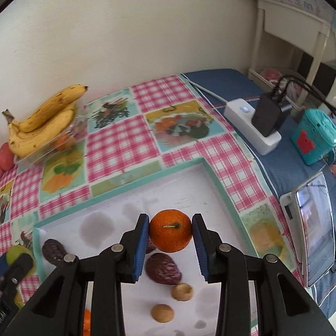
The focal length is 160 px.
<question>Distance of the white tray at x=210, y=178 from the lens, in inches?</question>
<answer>Approx. 7.8 inches</answer>
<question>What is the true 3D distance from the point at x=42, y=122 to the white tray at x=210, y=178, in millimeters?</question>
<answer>Approx. 328 millimeters</answer>
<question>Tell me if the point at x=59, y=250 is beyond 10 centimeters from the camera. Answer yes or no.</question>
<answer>Yes</answer>
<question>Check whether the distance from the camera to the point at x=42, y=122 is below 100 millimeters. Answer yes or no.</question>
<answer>No</answer>
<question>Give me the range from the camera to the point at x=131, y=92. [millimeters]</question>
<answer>Approx. 341 millimeters</answer>
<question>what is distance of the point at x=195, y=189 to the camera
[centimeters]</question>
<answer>Approx. 20.7 centimeters</answer>
